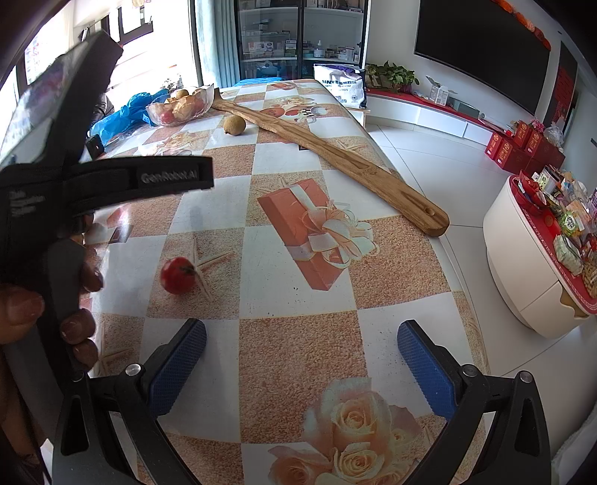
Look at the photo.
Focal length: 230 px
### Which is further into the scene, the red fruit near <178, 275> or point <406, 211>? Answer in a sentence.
From the camera's viewpoint, the farther of the red fruit near <178, 275> and point <406, 211> is point <406, 211>.

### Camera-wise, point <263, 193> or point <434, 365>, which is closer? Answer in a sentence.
Of point <263, 193> and point <434, 365>, nearest the camera position is point <434, 365>.

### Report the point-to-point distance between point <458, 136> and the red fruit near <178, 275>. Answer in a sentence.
A straight line from point <458, 136> to the red fruit near <178, 275> would be 240.1 cm long.

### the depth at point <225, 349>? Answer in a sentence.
Seen from the camera, point <225, 349> lies at a depth of 10.6 cm.

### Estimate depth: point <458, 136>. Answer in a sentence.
Point <458, 136> has a depth from the camera of 157.0 cm.

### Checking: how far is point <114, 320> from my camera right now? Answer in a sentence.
Point <114, 320> lies at roughly 10.8 cm from the camera.

